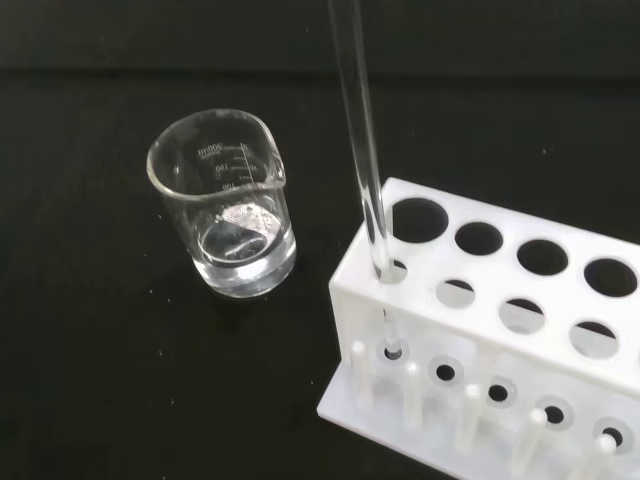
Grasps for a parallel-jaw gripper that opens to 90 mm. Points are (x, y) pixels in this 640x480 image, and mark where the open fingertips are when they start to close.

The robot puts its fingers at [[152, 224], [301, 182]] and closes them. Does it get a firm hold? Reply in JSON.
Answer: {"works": true}

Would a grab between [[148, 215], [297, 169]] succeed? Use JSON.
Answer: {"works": true}

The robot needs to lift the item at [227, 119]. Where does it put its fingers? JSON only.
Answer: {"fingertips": [[145, 214], [298, 164]]}

